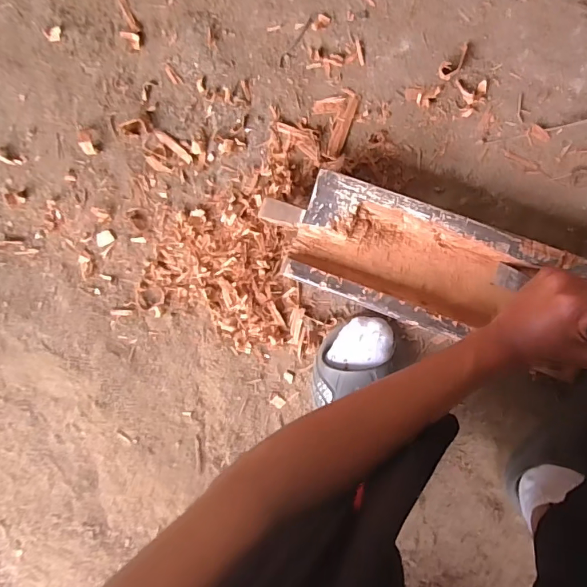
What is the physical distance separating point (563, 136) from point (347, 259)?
0.949 feet

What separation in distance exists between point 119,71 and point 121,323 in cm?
33.4

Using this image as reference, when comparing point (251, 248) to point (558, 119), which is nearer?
point (558, 119)

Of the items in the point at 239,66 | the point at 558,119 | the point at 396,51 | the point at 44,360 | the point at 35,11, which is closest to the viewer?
the point at 558,119

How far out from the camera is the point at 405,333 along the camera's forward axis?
0.563 m

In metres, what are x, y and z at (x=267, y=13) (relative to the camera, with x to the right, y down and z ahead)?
(-0.026, -0.341, 0.551)

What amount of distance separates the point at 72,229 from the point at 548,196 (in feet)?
2.073

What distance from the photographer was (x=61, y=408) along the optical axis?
2.399 feet

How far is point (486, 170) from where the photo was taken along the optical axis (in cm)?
50.0

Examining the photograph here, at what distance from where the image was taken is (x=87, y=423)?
0.720 metres

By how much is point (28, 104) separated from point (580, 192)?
718mm

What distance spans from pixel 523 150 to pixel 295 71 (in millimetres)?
293

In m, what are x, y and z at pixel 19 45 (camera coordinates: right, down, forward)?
(-0.341, -0.322, 0.650)

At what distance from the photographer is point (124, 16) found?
0.605 metres

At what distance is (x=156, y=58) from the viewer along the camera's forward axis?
23.92 inches

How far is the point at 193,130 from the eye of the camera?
61.1cm

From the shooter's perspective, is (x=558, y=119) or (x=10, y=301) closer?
(x=558, y=119)

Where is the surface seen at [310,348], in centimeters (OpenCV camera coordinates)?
(2.9, 7.2, 60.2)

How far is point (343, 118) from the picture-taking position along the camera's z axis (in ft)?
1.796

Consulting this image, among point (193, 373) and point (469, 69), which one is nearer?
point (469, 69)

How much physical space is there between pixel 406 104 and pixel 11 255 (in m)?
0.586

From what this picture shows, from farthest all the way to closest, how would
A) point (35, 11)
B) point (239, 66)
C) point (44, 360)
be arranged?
point (44, 360), point (35, 11), point (239, 66)

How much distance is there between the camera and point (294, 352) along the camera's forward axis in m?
0.614
